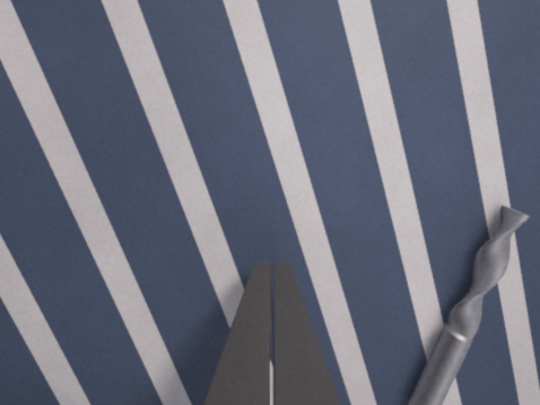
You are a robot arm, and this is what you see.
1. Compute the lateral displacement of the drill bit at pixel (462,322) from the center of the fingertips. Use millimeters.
57 millimeters right
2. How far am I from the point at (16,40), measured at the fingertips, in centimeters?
9 centimeters
